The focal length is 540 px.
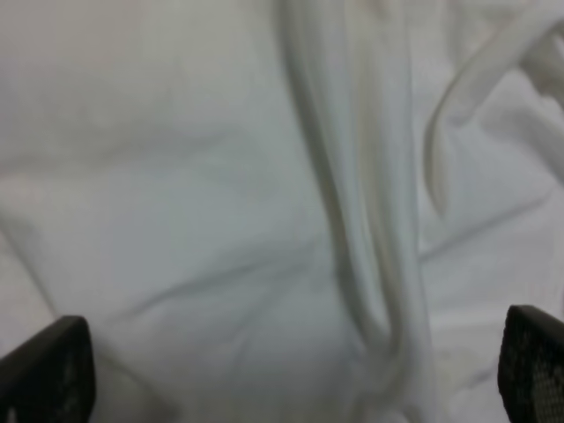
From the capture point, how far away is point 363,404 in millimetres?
224

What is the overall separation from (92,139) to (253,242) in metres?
0.067

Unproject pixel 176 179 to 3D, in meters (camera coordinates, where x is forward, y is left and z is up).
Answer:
(0.192, 0.038, 0.012)

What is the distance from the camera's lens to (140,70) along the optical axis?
0.181 meters

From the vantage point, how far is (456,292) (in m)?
0.229

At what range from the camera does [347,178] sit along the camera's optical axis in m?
0.197

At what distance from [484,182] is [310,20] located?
0.321ft

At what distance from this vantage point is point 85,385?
11.8 centimetres

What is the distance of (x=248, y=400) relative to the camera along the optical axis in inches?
8.52

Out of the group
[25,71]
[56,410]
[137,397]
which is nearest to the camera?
[56,410]

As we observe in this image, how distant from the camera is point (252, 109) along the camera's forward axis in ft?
0.628

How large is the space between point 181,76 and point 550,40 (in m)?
0.138

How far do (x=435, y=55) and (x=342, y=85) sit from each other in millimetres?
42

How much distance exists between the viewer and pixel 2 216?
0.611 ft

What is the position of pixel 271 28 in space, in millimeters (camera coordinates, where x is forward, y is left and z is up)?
(185, 4, 63)

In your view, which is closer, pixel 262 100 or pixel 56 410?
pixel 56 410

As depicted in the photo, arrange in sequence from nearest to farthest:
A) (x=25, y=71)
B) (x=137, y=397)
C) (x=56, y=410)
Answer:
(x=56, y=410) → (x=25, y=71) → (x=137, y=397)

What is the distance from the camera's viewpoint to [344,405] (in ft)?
0.741

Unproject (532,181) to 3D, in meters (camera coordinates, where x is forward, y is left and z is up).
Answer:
(0.224, -0.103, 0.012)

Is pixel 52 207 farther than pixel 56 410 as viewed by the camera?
Yes

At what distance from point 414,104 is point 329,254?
6.6 centimetres

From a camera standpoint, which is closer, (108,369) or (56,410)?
(56,410)

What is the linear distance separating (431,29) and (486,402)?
16.4 cm
